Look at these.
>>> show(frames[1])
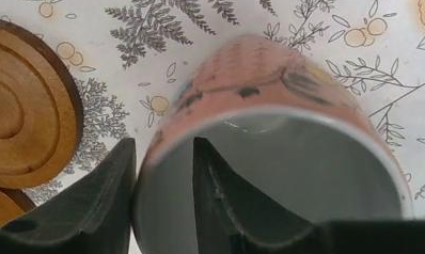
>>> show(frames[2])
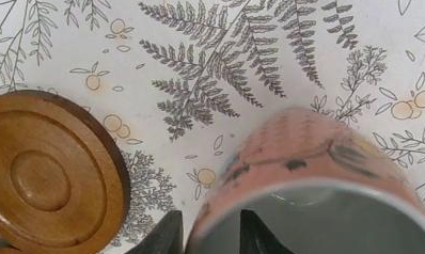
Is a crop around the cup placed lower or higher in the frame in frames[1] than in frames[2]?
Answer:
Higher.
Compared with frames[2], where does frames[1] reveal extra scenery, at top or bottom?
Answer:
Bottom.
